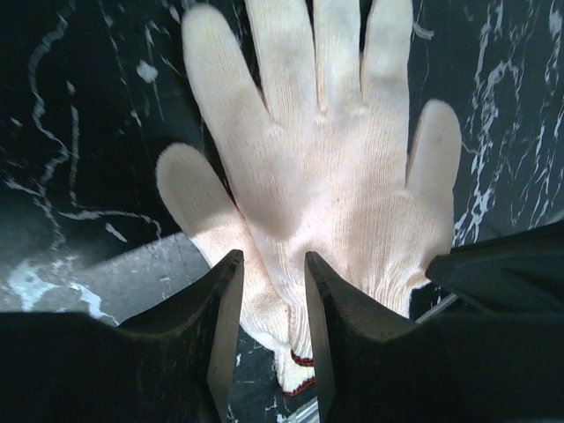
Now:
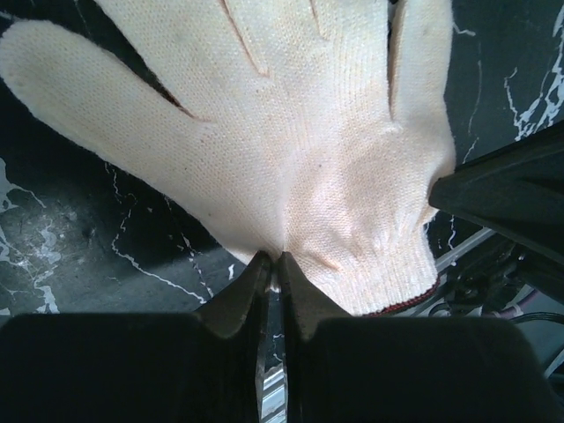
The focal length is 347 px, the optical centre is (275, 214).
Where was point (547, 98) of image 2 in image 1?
[472, 212]
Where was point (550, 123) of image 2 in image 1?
[476, 228]
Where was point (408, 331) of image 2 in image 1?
on the gripper
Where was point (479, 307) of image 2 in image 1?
hidden
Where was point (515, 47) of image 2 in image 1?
hidden
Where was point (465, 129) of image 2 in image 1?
hidden
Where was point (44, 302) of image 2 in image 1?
hidden
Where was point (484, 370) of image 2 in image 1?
on the gripper
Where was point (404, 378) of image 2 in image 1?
on the gripper
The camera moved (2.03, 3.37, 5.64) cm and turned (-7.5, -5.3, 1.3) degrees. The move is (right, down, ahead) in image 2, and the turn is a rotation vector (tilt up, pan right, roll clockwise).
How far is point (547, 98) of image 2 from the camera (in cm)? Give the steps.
Match in image 1: (472, 212)
Lens distortion: small
With the camera's turn undone = (472, 212) rotated by (7.5, 5.3, -1.3) degrees = (519, 160)
Parallax in y = 160 - 98 = 62 px
Pixels from centre = 160 - 214 = -54 px
Depth = (focal length * move down - pixels from centre * move ahead) / parallax = (347 * 3.37 - (-54) * 5.64) / 62 = (1169.39 - (-304.56)) / 62 = 1473.95 / 62 = 23.8 cm
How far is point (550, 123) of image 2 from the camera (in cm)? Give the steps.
Match in image 1: (476, 228)
Lens distortion: small
With the camera's turn undone = (476, 228) rotated by (7.5, 5.3, -1.3) degrees = (522, 177)
Parallax in y = 177 - 123 = 54 px
Pixels from centre = 177 - 214 = -37 px
Depth = (focal length * move down - pixels from centre * move ahead) / parallax = (347 * 3.37 - (-37) * 5.64) / 54 = (1169.39 - (-208.68)) / 54 = 1378.07 / 54 = 25.5 cm
